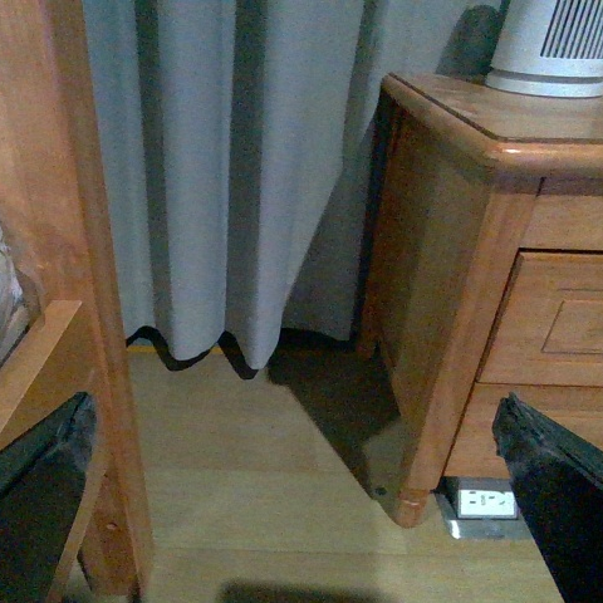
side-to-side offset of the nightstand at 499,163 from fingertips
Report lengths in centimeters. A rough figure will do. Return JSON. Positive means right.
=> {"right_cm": 18}
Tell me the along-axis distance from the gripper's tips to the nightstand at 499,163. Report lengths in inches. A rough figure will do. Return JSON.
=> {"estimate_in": 12}
